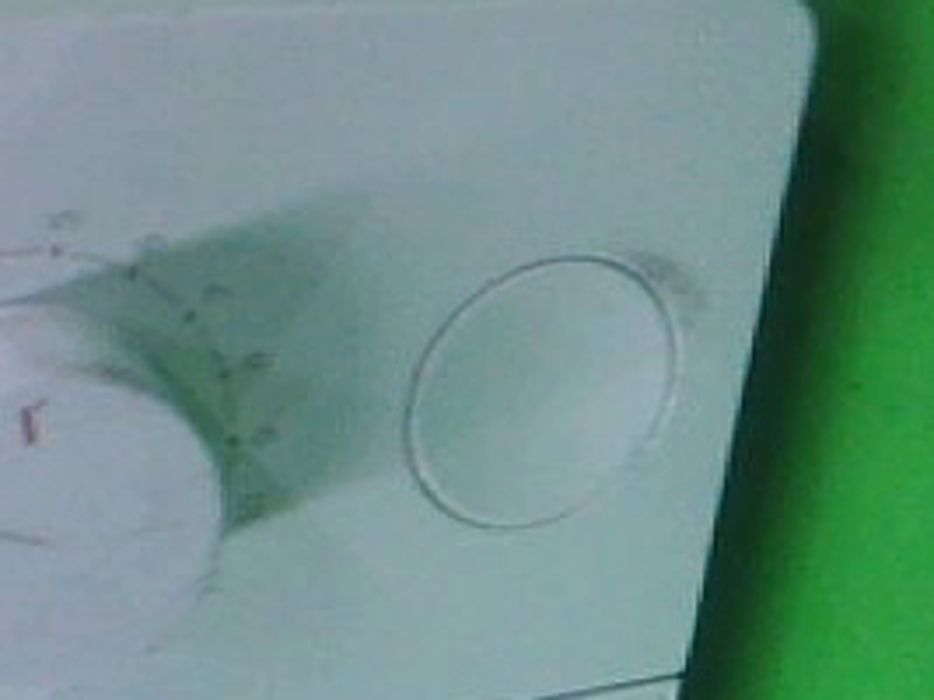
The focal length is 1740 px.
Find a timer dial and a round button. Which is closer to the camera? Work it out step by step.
Timer dial: pixel (40, 495), depth ≈ 17.2 cm
Round button: pixel (543, 390), depth ≈ 20.4 cm
Compare the depths: 17.2 < 20.4
Answer: timer dial
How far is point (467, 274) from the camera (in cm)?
19.2
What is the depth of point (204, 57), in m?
0.171
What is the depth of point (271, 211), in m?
0.181
